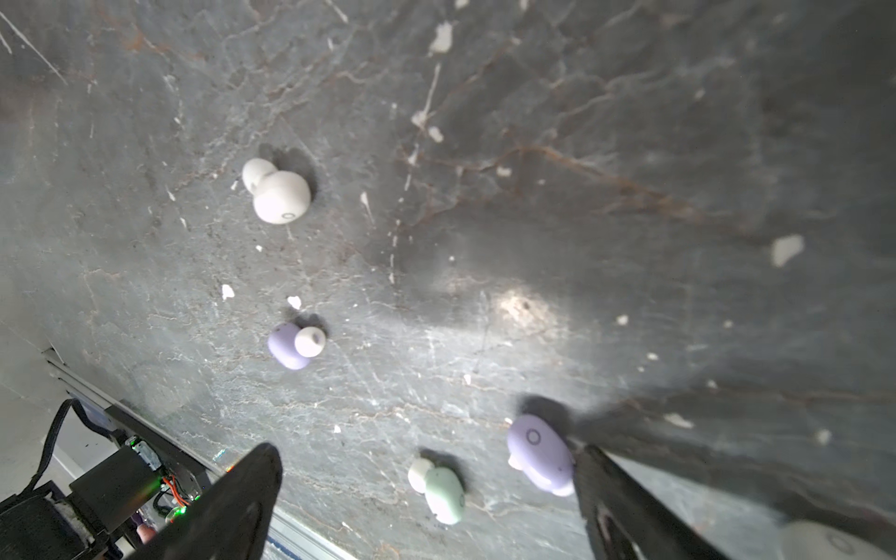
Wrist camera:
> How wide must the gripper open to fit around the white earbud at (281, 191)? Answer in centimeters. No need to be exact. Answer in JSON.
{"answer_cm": 2}
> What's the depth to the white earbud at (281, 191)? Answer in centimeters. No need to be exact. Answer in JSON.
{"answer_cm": 10}
